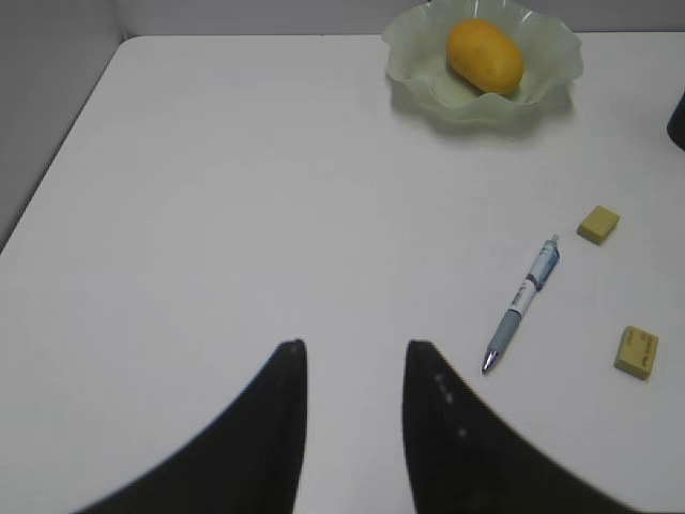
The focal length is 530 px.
Is the pen still farther away than 0.4 metres along the line the tool tip is pointing? Return JSON.
Answer: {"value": false}
Where's the pen relative to the claw, left or right? Return JSON.
Answer: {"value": "right"}
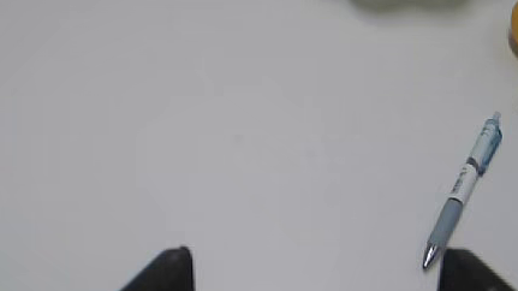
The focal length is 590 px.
Is the blue-grey pen still farther away than 0.15 metres along the line the tool tip is pointing? Return JSON.
Answer: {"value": true}
Where's the blue-grey pen relative to the claw, left or right? Return JSON.
Answer: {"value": "right"}
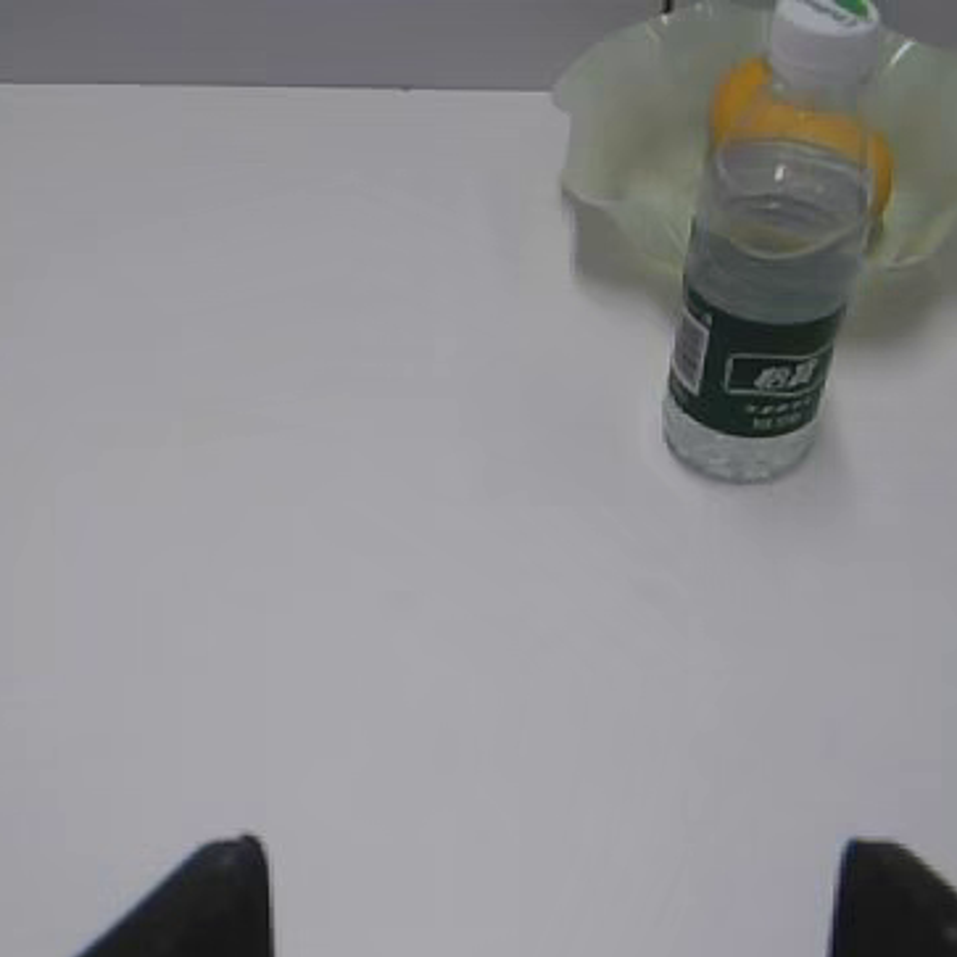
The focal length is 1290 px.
Is the bottle at [763, 317] still farther away than 0.16 metres along the line the tool tip is pointing? Return JSON.
Answer: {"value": true}
Where's the bottle at [763, 317] relative to the claw, left or right? Return JSON.
Answer: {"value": "right"}
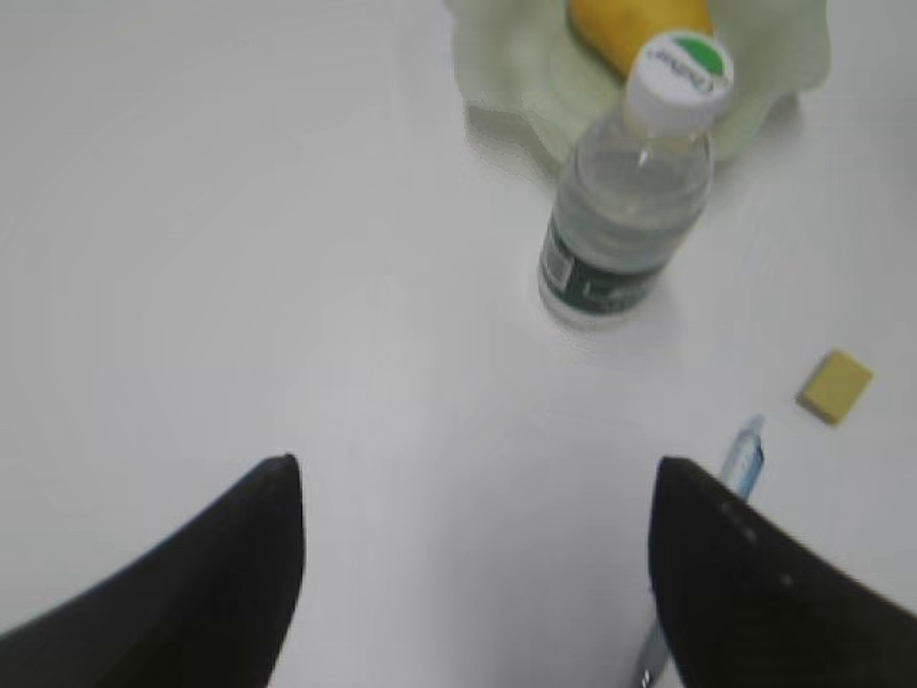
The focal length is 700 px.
Is the bottle still farther away than 0.1 metres along the line the tool tip is pointing? Return JSON.
Answer: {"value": true}
Where's the bottle relative to the claw, left or right? Return JSON.
Answer: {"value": "right"}
